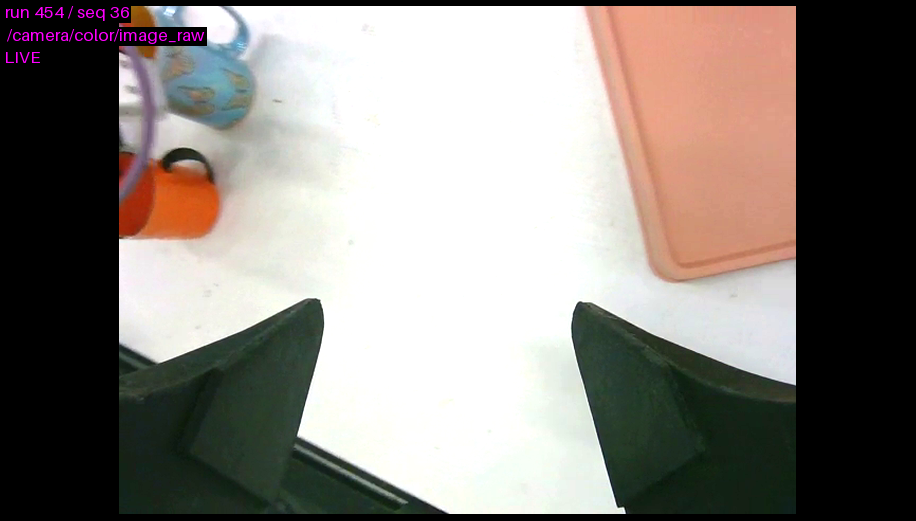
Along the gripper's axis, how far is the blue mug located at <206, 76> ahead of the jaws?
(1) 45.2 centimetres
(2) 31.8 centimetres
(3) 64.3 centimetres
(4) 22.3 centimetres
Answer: (2) 31.8 centimetres
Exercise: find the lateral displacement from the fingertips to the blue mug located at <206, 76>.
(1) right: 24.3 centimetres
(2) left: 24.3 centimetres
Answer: (2) left: 24.3 centimetres
